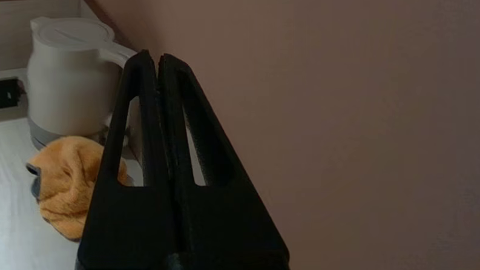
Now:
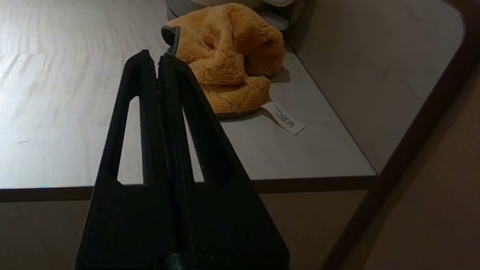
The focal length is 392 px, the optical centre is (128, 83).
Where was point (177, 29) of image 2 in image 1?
[38, 170]
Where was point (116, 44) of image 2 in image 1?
out of view
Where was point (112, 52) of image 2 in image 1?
out of view
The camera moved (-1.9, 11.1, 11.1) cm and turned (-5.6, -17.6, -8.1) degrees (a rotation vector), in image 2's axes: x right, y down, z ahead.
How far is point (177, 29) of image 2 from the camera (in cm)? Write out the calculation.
In image 1: (38, 170)
Lens distortion: small
With the camera's turn undone = (38, 170) rotated by (5.6, 17.6, 8.1) degrees = (152, 124)
Shift in y = 124 - 29 = 95 px
Pixels from centre = 124 - 83 = 41 px
Depth = (focal length · move down - pixels from centre · move ahead) / shift = (392 · 11.1 - 41 · 11.1) / 95 = (4351.2 - 455.1) / 95 = 3896.1 / 95 = 41.0 cm
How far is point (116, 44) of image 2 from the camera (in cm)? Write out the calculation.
In image 1: out of view, so can't triangulate
Depth ≈ 50.3 cm
